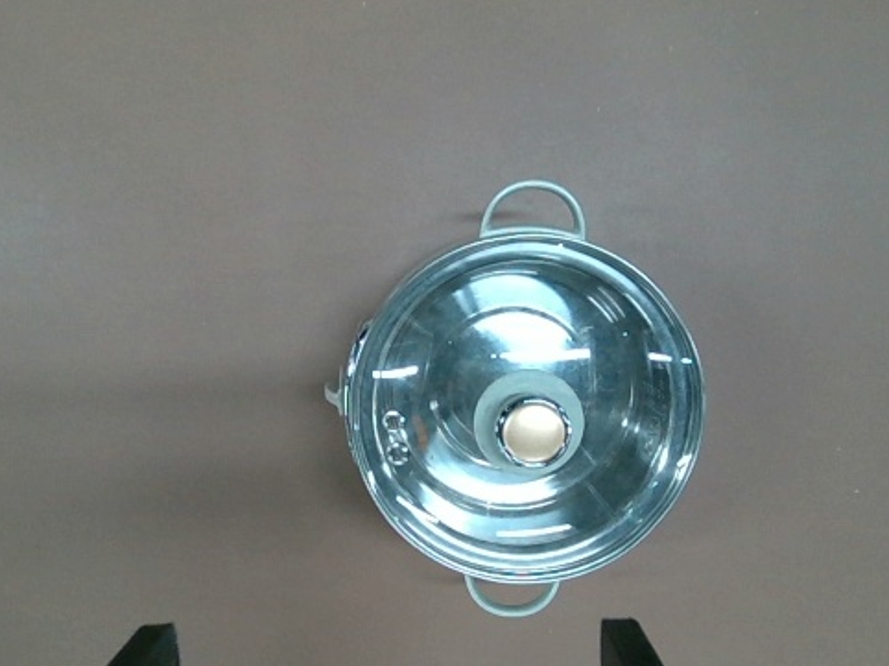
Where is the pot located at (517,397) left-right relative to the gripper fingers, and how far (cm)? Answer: 6.2 cm to the right, roughly.
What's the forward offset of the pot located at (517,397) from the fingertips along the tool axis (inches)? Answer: Still 11.0 in.
